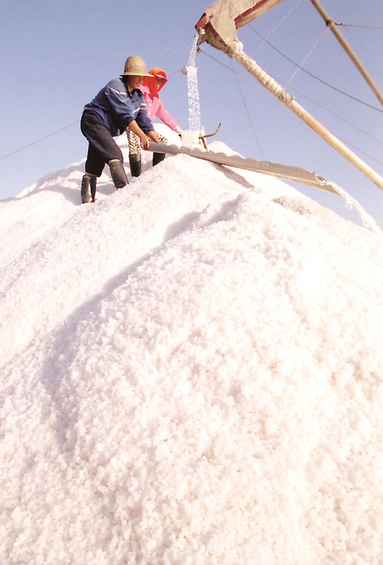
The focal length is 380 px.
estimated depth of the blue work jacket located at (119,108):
3.41 m
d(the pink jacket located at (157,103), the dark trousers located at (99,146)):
1.87 m
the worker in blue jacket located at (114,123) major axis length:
1.40 m
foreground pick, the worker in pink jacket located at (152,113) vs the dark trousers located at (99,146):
the dark trousers
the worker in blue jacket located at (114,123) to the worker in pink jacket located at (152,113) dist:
1.53 m
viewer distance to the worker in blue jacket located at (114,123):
3.59 m
